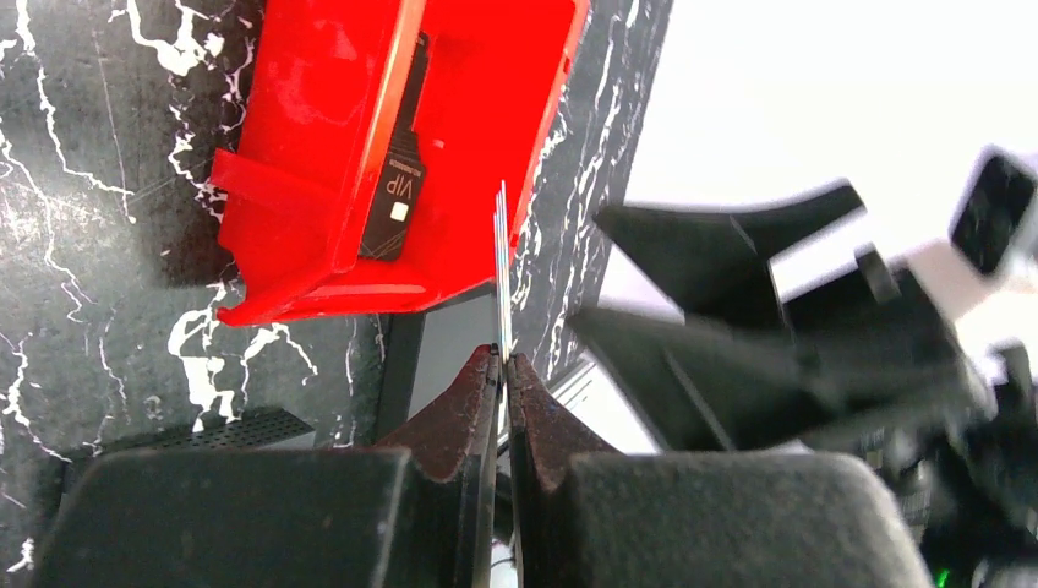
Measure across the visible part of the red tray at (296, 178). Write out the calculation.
Actual span: about 14.0 cm
Edge pixels: (214, 162), (536, 162)
Span in the image = 536 - 214 = 322 px
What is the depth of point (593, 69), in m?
0.458
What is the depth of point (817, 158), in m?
0.563
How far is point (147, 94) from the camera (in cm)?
17.7
